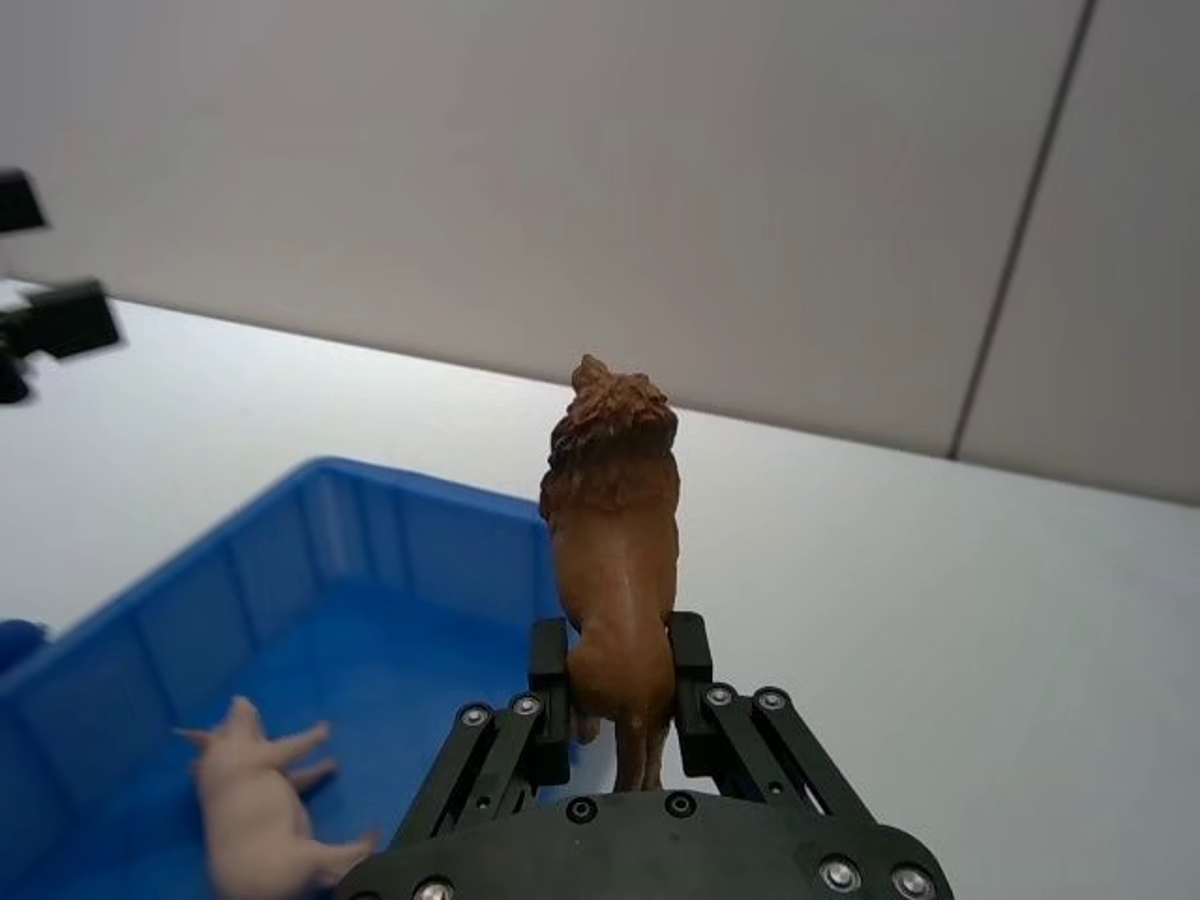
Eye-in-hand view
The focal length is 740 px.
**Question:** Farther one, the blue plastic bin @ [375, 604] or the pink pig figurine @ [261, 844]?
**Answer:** the blue plastic bin

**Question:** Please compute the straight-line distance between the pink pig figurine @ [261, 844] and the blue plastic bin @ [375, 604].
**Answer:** approximately 146 mm

